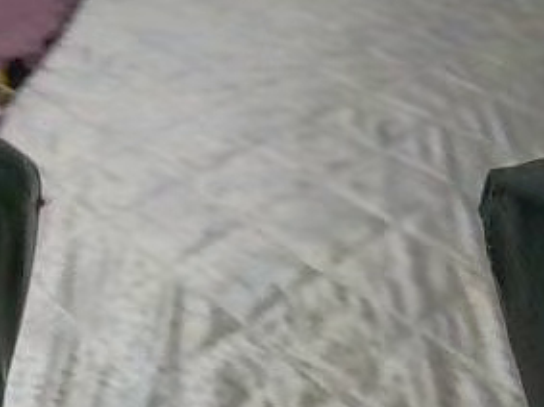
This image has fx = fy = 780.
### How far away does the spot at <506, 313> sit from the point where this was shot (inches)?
4.2 in.

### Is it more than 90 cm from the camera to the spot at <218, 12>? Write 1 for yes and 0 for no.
1

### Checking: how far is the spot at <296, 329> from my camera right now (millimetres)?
658 mm.

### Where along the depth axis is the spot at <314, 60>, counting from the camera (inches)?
41.0 in.

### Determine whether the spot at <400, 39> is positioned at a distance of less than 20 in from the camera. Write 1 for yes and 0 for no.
0

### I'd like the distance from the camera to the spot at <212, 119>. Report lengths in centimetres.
91.9 cm.

